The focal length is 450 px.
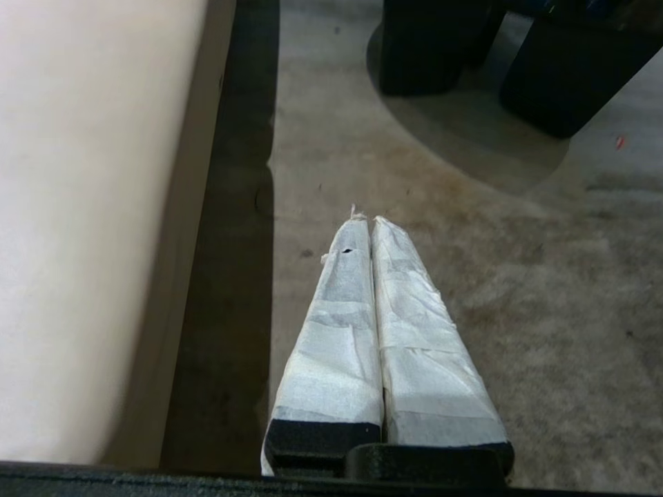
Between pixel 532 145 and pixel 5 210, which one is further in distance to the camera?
pixel 532 145

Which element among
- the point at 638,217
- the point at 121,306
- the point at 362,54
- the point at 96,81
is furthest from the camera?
the point at 362,54

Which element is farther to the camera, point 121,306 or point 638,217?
point 638,217

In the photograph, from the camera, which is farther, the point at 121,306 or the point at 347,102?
the point at 347,102

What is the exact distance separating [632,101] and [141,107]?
1.589m

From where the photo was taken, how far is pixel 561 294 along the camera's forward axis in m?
0.956

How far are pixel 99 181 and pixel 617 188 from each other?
1.259m

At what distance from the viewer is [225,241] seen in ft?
3.015

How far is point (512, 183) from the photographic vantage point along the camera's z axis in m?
1.146

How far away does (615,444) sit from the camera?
77.8cm

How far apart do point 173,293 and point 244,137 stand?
27.15 inches

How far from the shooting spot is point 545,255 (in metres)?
1.017

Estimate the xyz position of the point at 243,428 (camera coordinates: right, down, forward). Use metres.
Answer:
(-0.142, 0.288, 0.708)

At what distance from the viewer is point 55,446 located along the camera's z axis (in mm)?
280

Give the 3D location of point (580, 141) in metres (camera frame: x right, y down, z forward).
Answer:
(0.715, -0.307, 1.299)

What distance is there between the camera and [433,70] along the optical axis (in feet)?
4.059

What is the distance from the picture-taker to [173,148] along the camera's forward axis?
463mm

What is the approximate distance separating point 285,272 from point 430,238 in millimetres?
335

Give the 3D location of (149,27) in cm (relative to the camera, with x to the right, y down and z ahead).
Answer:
(-23.1, -28.0, 56.6)

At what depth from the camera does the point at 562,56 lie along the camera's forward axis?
1118mm

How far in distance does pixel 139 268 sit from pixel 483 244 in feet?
2.662

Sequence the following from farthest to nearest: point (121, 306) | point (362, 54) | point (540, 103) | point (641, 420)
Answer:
point (362, 54), point (540, 103), point (641, 420), point (121, 306)

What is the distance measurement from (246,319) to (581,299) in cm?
70.2
